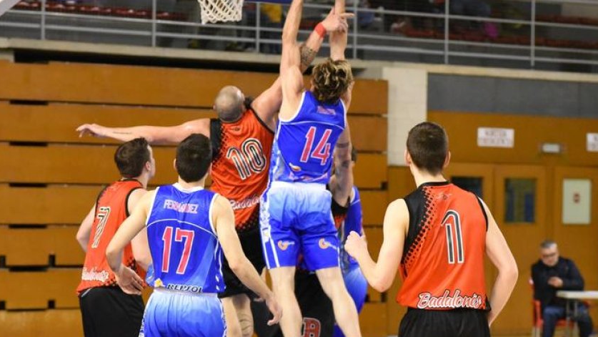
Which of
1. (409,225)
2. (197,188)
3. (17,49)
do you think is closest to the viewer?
(409,225)

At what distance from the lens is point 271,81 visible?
16265 mm

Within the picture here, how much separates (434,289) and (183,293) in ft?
5.39

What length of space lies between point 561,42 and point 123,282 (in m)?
12.4

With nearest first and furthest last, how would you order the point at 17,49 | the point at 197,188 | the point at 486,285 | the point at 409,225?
the point at 409,225 → the point at 197,188 → the point at 17,49 → the point at 486,285

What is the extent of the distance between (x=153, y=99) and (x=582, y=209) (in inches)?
256

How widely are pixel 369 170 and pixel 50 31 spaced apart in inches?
170

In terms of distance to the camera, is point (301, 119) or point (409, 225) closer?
point (409, 225)

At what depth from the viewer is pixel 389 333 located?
675 inches

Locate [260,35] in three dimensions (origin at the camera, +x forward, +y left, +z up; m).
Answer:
(16.91, 0.48, 1.66)

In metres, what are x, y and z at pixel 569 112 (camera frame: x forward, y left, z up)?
(18.47, -3.66, 0.76)

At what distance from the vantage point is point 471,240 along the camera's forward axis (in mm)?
6111

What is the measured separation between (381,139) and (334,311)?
27.8 feet

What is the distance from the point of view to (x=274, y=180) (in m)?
8.41

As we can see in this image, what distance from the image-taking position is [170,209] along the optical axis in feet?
23.4

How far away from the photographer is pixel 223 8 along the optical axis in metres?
8.92

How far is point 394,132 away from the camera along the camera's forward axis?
17204 mm

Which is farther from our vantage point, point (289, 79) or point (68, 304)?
point (68, 304)

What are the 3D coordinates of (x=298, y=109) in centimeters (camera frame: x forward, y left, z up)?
(819, 0, 35)

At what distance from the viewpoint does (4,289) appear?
14987 mm

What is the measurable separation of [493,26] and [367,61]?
2660 mm

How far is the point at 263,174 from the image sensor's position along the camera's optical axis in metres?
8.94

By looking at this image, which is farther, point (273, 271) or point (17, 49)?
point (17, 49)
